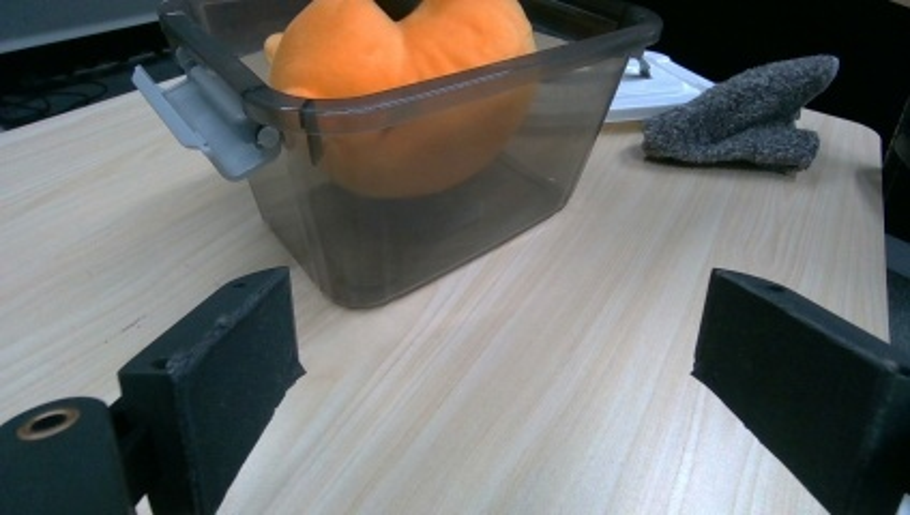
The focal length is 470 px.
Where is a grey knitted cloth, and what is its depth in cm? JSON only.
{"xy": [730, 127], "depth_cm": 37.9}
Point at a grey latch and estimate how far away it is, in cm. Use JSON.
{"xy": [198, 106], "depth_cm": 20.0}
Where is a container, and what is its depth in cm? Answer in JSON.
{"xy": [380, 234], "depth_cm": 22.4}
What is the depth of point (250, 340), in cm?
7.6
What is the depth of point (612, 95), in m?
0.275
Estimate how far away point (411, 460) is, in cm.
20.1
